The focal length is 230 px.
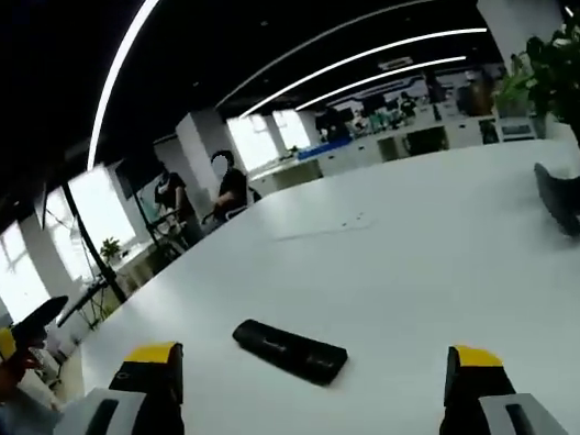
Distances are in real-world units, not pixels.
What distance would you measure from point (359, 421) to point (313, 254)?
0.991 feet

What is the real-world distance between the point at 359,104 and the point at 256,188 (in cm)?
311.8

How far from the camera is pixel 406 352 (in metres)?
0.155

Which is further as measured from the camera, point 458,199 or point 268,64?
point 268,64

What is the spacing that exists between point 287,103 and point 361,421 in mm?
6100

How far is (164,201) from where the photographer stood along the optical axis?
2.317m

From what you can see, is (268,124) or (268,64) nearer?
(268,64)

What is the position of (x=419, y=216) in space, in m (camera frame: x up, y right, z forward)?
(0.004, 0.225, 0.362)

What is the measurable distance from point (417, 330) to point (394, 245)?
0.165 m

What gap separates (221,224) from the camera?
216.3 centimetres

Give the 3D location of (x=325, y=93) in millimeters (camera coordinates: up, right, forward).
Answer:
(3041, 797, 5042)

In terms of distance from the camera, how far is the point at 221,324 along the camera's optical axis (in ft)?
1.022

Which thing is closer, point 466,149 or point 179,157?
point 466,149

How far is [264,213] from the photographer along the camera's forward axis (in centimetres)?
89.5

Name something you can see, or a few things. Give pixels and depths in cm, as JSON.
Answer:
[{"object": "remote control", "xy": [289, 350], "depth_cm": 20.0}]

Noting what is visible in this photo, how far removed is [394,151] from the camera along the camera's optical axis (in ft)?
9.107

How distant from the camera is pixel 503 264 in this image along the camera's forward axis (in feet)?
0.566

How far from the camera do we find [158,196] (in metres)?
2.295
